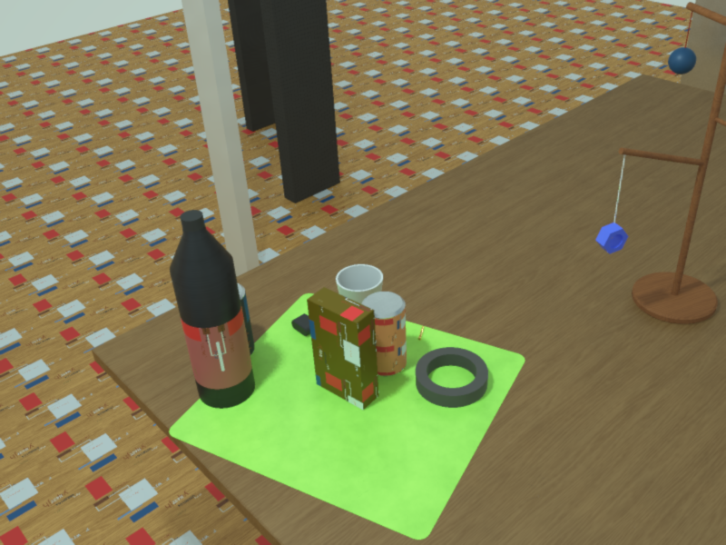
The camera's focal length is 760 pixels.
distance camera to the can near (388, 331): 114.0 cm.
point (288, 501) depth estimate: 100.5 cm.
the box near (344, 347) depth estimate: 109.0 cm.
